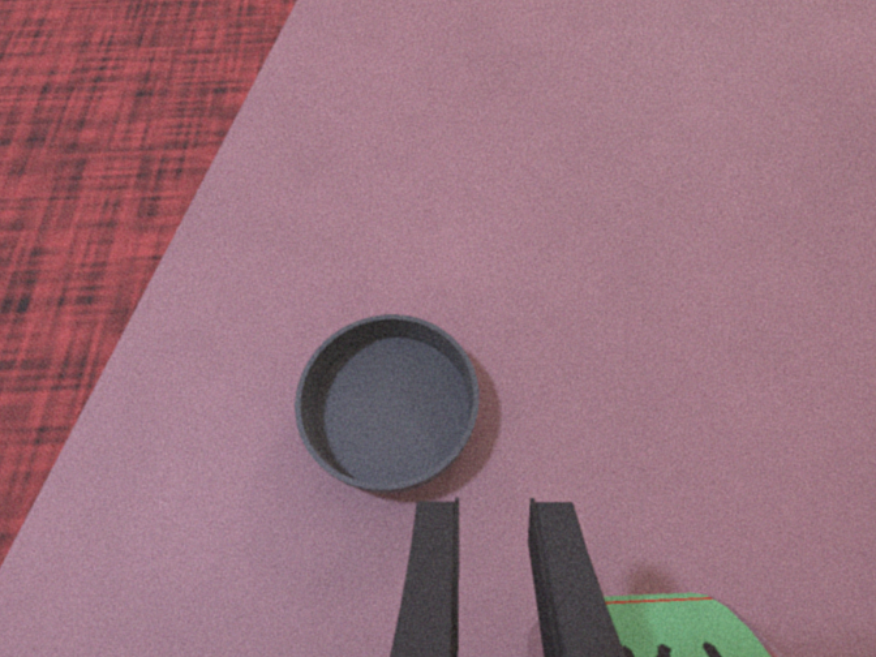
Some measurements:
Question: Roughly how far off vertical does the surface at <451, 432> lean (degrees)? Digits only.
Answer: 90

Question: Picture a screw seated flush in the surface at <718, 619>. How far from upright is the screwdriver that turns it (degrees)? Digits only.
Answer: 65

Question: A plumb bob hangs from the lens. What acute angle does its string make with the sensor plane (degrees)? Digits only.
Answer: 64

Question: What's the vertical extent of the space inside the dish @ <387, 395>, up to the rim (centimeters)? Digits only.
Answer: 1.1

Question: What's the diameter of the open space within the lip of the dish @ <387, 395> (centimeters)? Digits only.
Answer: 4.7

